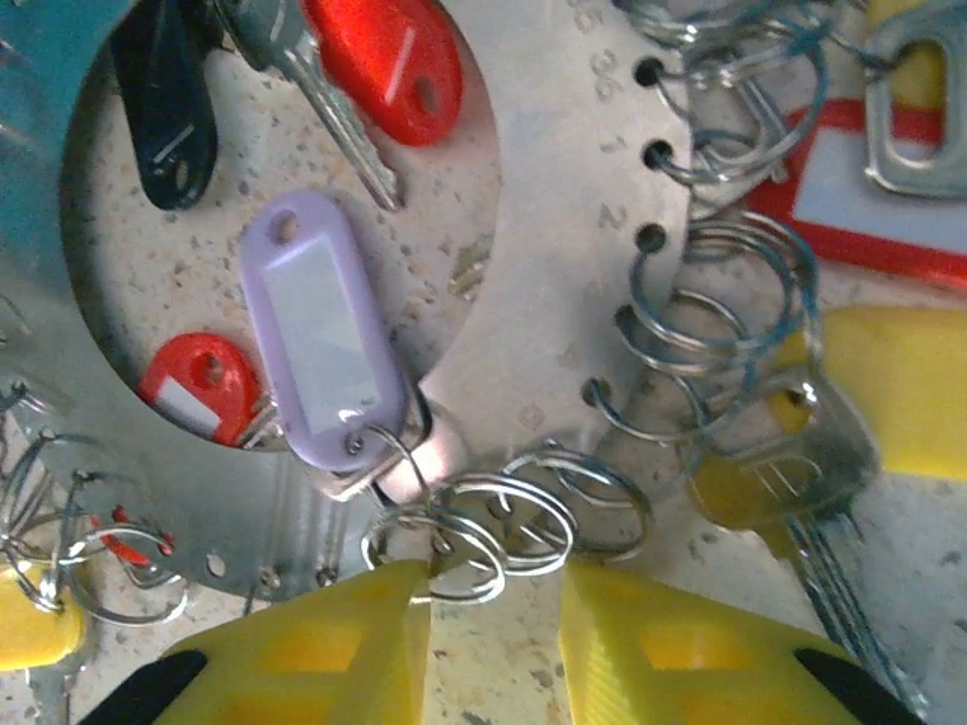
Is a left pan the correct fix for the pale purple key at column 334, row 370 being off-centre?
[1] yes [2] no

[1]

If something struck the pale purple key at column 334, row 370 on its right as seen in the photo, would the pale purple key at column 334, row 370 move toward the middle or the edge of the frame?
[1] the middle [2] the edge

[2]

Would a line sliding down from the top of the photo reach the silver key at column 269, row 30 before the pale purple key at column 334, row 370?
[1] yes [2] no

[1]

